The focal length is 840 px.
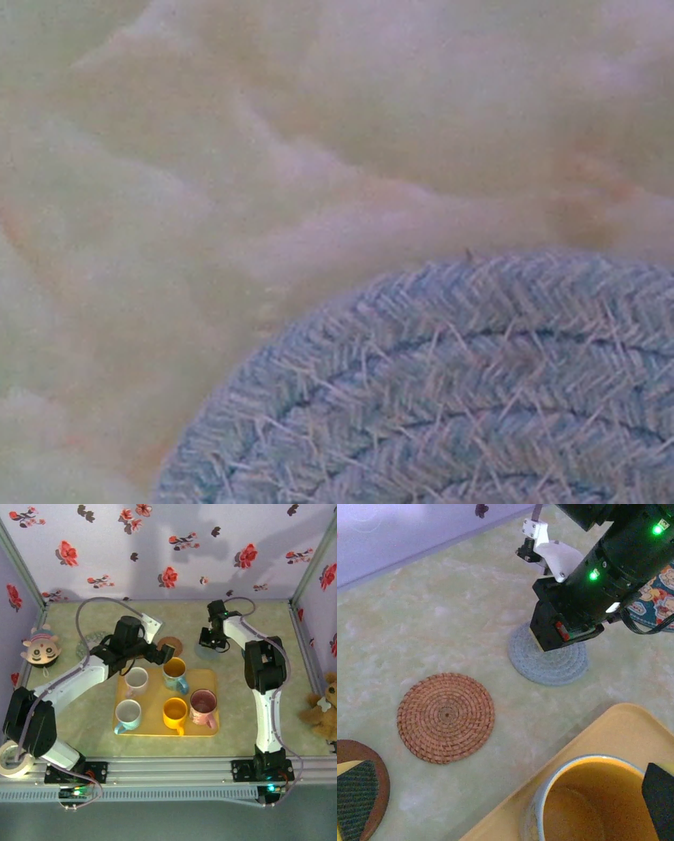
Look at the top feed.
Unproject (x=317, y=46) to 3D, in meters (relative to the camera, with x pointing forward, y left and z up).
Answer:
(0.095, 0.002, 0.022)

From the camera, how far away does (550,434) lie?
0.282 feet

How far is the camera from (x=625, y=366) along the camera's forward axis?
3.25 inches

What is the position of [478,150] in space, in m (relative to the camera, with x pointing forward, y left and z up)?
(0.090, -0.015, 0.011)

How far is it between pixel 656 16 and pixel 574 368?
0.036 m

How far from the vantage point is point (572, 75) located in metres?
0.085

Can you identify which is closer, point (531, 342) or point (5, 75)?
point (531, 342)

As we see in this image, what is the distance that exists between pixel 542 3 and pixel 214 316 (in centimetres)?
5.2

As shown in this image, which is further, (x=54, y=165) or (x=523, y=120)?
(x=54, y=165)

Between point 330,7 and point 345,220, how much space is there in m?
0.023

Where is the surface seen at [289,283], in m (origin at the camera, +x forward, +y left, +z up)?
(0.099, 0.005, -0.004)

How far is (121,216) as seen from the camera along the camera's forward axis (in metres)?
0.107

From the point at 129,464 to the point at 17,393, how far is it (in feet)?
0.061

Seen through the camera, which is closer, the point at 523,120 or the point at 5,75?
the point at 523,120

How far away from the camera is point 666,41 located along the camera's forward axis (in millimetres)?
82

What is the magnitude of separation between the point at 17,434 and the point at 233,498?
0.115 feet

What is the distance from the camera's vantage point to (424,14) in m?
0.091

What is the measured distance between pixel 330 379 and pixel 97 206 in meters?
0.037

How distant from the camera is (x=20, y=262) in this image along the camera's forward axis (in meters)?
0.113

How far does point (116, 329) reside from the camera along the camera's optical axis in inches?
4.29

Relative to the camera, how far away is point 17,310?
0.114 meters
